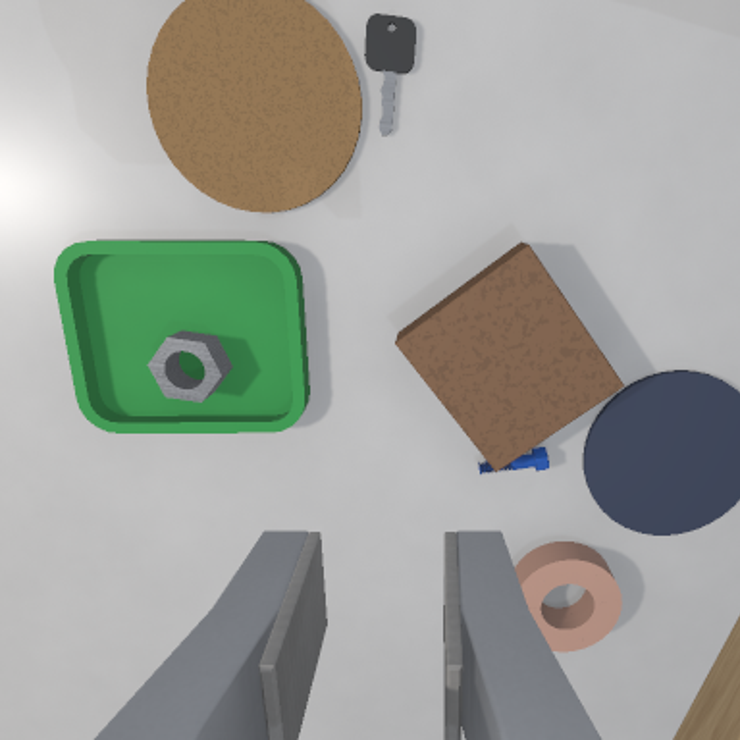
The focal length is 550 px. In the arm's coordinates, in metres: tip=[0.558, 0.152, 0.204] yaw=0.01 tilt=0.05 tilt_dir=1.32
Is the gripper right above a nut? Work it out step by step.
Nut: at (174, 372)
Going straight down, the gripper lands at: (414, 352)
Offset right in the picture ~ -0.126 m
Offset up in the picture ~ -0.016 m
Picture right, in the arm's axes = (cos(yaw), sin(yaw)) = (cos(0.01), sin(0.01)) = (1.000, 0.010)
Picture up, in the arm's axes = (-sin(yaw), cos(yaw)) = (-0.010, 1.000)
Move = offset right * picture right + offset up * picture up = -0.126 * (1.000, 0.010) + (-0.016) * (-0.010, 1.000) = (-0.126, -0.017) m
New position = tip + move = (0.558, 0.152) + (-0.126, -0.017) = (0.432, 0.135) m
Length of the move = sqrt((-0.126)**2 + (-0.017)**2) = 0.127 m
Lined up (within 0.02 m)? 0.127 >= 0.02, so no
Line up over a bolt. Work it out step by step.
Bolt: at (527, 461)
Going straight down, the gripper lands at: (414, 352)
Offset right in the picture ~ 0.062 m
Offset up in the picture ~ -0.069 m
Picture right, in the arm's axes = (cos(yaw), sin(yaw)) = (cos(0.01), sin(0.01)) = (1.000, 0.010)
Picture up, in the arm's axes = (-sin(yaw), cos(yaw)) = (-0.010, 1.000)
Move = offset right * picture right + offset up * picture up = 0.062 * (1.000, 0.010) + (-0.069) * (-0.010, 1.000) = (0.063, -0.068) m
New position = tip + move = (0.558, 0.152) + (0.063, -0.068) = (0.621, 0.084) m
Length of the move = sqrt(0.063**2 + (-0.068)**2) = 0.093 m
Lined up to begin with (within 0.02 m)? 0.093 >= 0.02, so no
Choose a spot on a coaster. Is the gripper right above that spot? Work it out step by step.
Coaster: at (255, 101)
Going straight down, the gripper lands at: (414, 352)
Offset right in the picture ~ -0.075 m
Offset up in the picture ~ 0.117 m
Picture right, in the arm's axes = (cos(yaw), sin(yaw)) = (cos(0.01), sin(0.01)) = (1.000, 0.010)
Picture up, in the arm's axes = (-sin(yaw), cos(yaw)) = (-0.010, 1.000)
Move = offset right * picture right + offset up * picture up = -0.075 * (1.000, 0.010) + 0.117 * (-0.010, 1.000) = (-0.076, 0.116) m
New position = tip + move = (0.558, 0.152) + (-0.076, 0.116) = (0.482, 0.268) m
Length of the move = sqrt((-0.076)**2 + 0.116**2) = 0.139 m
Lined up (within 0.02 m)? 0.139 >= 0.02, so no
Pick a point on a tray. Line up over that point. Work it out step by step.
Tray: at (174, 297)
Going straight down, the gripper lands at: (414, 352)
Offset right in the picture ~ -0.126 m
Offset up in the picture ~ 0.023 m
Picture right, in the arm's axes = (cos(yaw), sin(yaw)) = (cos(0.01), sin(0.01)) = (1.000, 0.010)
Picture up, in the arm's axes = (-sin(yaw), cos(yaw)) = (-0.010, 1.000)
Move = offset right * picture right + offset up * picture up = -0.126 * (1.000, 0.010) + 0.023 * (-0.010, 1.000) = (-0.126, 0.022) m
New position = tip + move = (0.558, 0.152) + (-0.126, 0.022) = (0.432, 0.174) m
Length of the move = sqrt((-0.126)**2 + 0.022**2) = 0.128 m
Lined up to begin with (within 0.02 m)? 0.128 >= 0.02, so no
